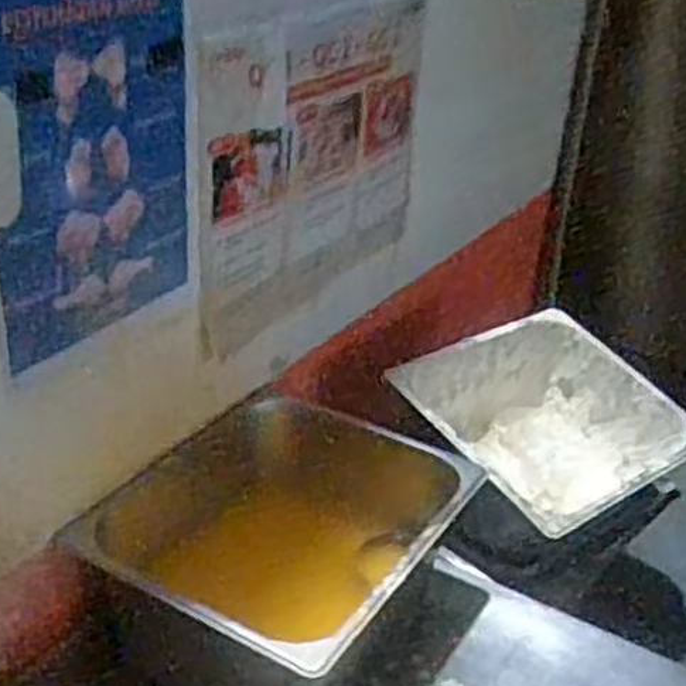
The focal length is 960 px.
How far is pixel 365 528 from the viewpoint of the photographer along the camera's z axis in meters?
0.950

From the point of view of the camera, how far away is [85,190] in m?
0.707

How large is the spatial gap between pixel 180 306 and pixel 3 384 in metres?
0.196

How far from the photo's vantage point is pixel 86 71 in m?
0.677

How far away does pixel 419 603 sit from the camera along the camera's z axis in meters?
0.909

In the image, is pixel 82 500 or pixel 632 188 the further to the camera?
pixel 632 188

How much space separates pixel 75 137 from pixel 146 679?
44.7 centimetres

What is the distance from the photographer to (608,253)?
1.679 m

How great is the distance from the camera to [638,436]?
3.810 feet

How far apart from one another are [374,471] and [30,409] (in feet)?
1.228

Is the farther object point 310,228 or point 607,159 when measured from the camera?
point 607,159

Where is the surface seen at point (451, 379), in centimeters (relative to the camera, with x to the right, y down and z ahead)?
(12.7, 4.3, 112.4)

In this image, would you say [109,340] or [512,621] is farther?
[512,621]

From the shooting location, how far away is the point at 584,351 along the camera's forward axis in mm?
1198

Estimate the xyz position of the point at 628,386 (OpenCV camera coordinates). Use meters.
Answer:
(0.345, 0.053, 1.170)

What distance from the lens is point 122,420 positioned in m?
0.824

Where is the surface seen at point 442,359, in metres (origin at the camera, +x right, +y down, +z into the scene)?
(0.113, 0.020, 1.104)

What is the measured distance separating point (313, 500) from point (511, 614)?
22.3cm

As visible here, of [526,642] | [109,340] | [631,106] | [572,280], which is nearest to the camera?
[109,340]

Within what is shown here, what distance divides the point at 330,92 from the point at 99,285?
1.110ft

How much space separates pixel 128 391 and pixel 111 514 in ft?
0.359

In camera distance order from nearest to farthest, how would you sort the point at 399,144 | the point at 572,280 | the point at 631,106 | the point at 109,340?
1. the point at 109,340
2. the point at 399,144
3. the point at 631,106
4. the point at 572,280

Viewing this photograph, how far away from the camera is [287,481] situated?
0.940 m
